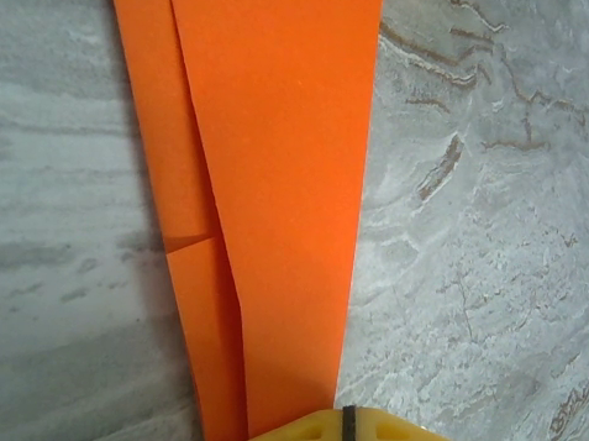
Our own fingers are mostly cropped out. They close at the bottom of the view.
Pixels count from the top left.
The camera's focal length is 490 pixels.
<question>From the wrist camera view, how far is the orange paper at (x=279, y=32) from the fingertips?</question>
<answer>7.4 cm</answer>
